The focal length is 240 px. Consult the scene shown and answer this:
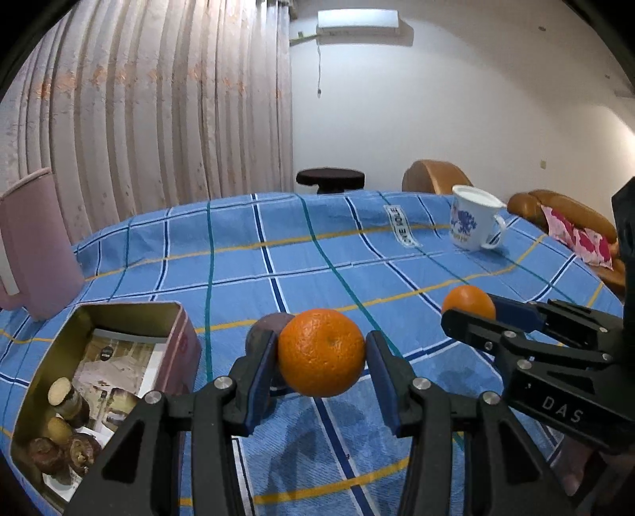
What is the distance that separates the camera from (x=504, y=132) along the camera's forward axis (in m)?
1.714

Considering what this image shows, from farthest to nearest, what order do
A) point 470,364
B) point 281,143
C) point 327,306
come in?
point 281,143
point 327,306
point 470,364

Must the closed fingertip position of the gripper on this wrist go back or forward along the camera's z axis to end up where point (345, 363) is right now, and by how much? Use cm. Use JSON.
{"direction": "back", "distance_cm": 2.4}

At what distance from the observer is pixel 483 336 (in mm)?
104

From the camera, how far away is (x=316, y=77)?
6.292 ft

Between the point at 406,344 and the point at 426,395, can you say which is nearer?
the point at 426,395

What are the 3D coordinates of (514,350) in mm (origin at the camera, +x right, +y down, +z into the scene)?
(90, 35, 81)

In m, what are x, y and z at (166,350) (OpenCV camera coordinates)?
(-0.102, 0.051, 0.133)

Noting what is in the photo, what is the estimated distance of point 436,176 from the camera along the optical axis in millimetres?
1222

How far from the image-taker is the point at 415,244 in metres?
0.384

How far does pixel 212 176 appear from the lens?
1.321 metres

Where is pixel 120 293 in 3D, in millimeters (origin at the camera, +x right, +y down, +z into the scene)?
(-277, 27, 254)

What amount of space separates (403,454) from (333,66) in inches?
110.86

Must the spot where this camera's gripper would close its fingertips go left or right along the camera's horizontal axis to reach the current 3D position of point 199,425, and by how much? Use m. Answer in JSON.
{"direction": "left", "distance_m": 0.034}

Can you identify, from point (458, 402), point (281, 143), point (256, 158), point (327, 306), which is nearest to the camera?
point (458, 402)

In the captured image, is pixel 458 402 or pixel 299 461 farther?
pixel 299 461

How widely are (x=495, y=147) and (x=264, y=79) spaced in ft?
7.825

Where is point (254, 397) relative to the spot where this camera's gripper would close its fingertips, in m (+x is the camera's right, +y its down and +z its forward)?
(-0.022, 0.007, -0.058)

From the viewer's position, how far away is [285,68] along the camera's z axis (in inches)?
69.61

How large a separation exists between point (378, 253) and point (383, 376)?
279 millimetres

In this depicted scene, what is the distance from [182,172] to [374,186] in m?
1.919

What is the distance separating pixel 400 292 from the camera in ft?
0.875

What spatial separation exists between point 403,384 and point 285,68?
2.696 metres

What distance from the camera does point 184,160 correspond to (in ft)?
3.639

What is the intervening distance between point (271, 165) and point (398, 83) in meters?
1.540

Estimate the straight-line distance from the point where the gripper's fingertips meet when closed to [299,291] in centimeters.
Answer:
14.0

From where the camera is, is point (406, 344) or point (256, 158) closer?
point (406, 344)
